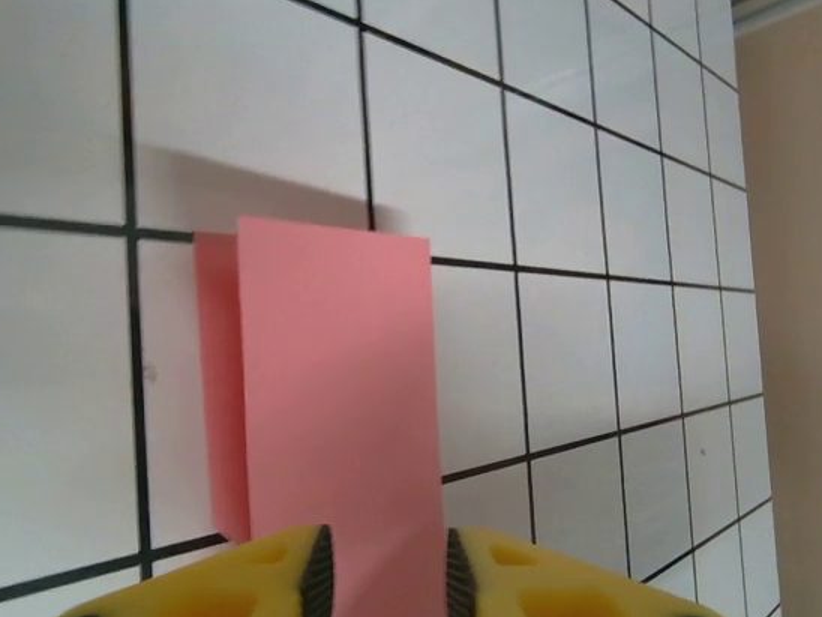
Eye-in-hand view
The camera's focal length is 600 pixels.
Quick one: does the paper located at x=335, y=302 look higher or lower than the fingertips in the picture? Higher
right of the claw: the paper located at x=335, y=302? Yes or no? No
